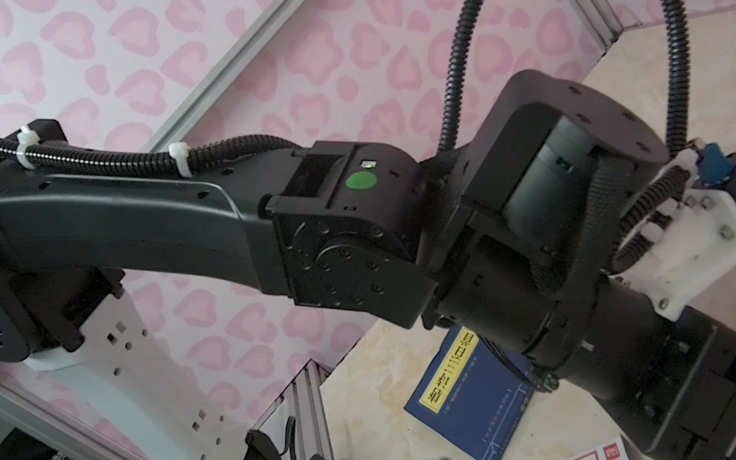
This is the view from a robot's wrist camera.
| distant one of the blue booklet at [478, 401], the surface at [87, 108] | The surface at [87, 108]. |
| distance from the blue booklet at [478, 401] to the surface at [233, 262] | 0.303 meters. |
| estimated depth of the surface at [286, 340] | 0.806 meters. |
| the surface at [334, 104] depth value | 0.742 meters. |
